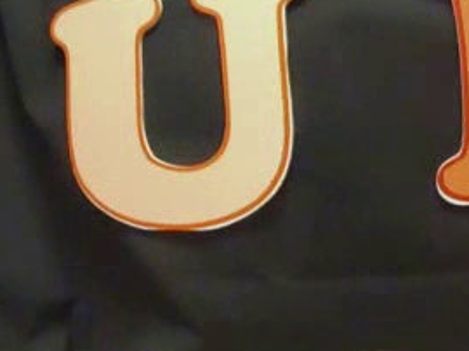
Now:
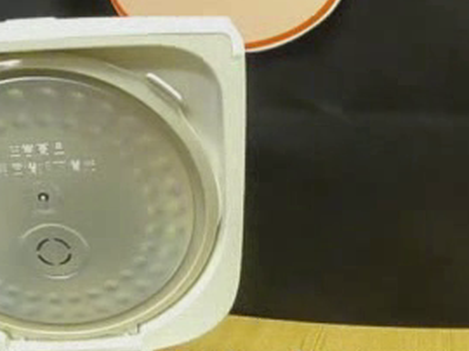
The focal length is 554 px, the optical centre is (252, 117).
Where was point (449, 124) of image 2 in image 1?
[391, 282]
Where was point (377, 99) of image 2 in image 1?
[323, 265]
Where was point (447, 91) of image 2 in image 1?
[387, 253]
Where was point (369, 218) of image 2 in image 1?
out of view
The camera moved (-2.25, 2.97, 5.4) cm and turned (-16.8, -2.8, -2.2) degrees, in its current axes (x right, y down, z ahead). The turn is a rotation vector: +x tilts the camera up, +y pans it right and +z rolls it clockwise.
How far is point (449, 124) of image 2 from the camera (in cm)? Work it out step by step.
Match in image 1: (391, 282)
Lens distortion: too large to triangulate
Estimated depth ≈ 51.1 cm
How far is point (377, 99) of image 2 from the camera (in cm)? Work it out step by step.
Match in image 1: (323, 265)
Lens distortion: too large to triangulate
Estimated depth ≈ 52.2 cm
